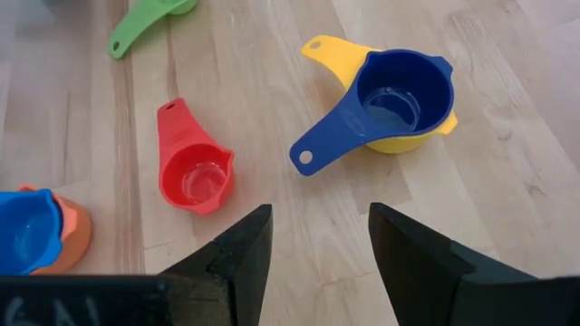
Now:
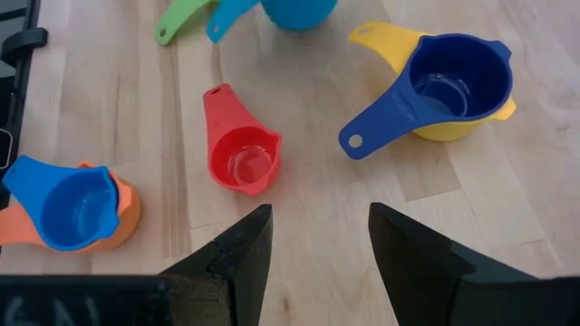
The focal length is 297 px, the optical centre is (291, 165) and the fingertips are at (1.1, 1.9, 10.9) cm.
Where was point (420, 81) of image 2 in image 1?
[369, 96]
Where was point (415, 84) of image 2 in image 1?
[366, 98]
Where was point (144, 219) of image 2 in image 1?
[94, 242]
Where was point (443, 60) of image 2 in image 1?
[391, 75]
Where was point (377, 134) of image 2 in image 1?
[327, 150]
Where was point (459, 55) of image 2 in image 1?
[405, 70]
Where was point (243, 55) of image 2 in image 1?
[199, 69]
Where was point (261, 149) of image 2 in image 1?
[215, 166]
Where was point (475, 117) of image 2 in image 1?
[421, 131]
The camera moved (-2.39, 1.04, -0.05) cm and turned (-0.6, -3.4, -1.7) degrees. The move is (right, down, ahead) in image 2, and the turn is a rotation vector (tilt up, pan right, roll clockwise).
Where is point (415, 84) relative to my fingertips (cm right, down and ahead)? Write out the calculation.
Match in image 1: (366, 98)
Lens distortion: small
With the camera's turn undone = (366, 98) rotated by (0.6, 3.4, 1.7) degrees = (387, 96)
Parallax in x = 387 - 415 = -28 px
Pixels from centre = 387 - 291 = 96 px
Depth = (focal length · move right - pixels from centre · move ahead) / parallax = (297 · (-2.39) - 96 · (-0.05)) / (-28) = (-709.83 - (-4.8)) / (-28) = -705.03 / (-28) = 25.2 cm
Right of the camera = (x - centre x) · depth / focal length = (415 - 291) · 25.2 / 297 = 10.5 cm
Down from the camera = (y - centre y) · depth / focal length = (84 - 165) · 25.2 / 297 = -6.9 cm
Offset = (right, down, depth) - fingertips = (10.5, -6.9, 25.2) - (1.1, 1.9, 10.9) = (9.4, -8.8, 14.3) cm
Is that point where the fingertips would close? no
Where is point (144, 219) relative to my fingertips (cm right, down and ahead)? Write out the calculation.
Match in image 1: (94, 242)
Lens distortion: small
With the camera's turn undone = (94, 242) rotated by (0.6, 3.4, 1.7) degrees = (117, 231)
Parallax in x = 117 - 144 = -27 px
Pixels from centre = 117 - 291 = -174 px
Depth = (focal length · move right - pixels from centre · move ahead) / parallax = (297 · (-2.39) - (-174) · (-0.05)) / (-27) = (-709.83 - 8.7) / (-27) = -718.53 / (-27) = 26.6 cm
Right of the camera = (x - centre x) · depth / focal length = (144 - 291) · 26.6 / 297 = -13.2 cm
Down from the camera = (y - centre y) · depth / focal length = (219 - 165) · 26.6 / 297 = 4.8 cm
Offset = (right, down, depth) - fingertips = (-13.2, 4.8, 26.6) - (1.1, 1.9, 10.9) = (-14.3, 2.9, 15.7) cm
Is that point where the fingertips would close? no
